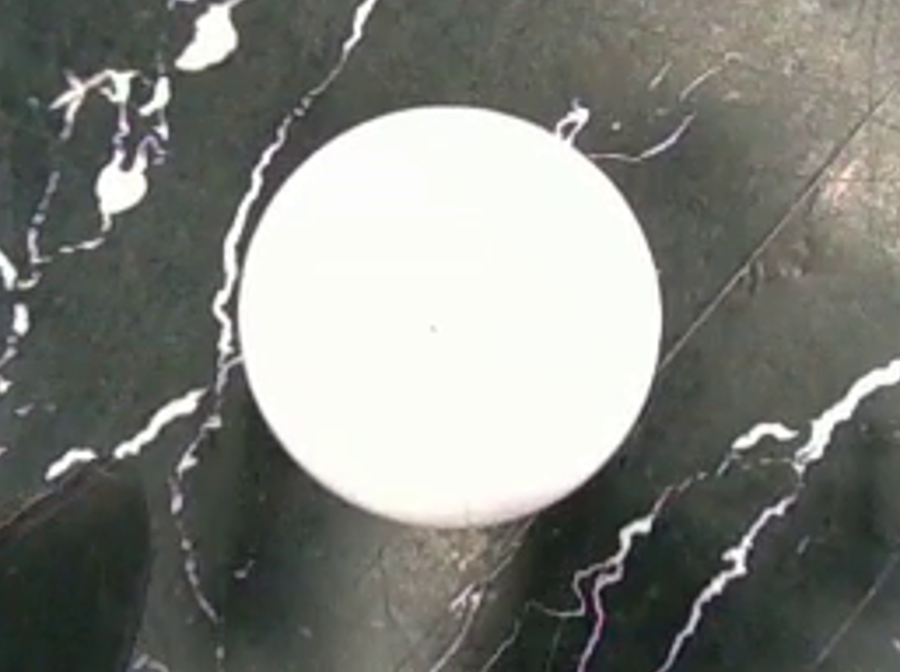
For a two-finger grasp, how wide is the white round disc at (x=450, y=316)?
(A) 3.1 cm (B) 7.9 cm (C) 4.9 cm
(C)
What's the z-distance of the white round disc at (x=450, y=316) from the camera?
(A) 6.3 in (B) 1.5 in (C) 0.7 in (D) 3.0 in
(A)
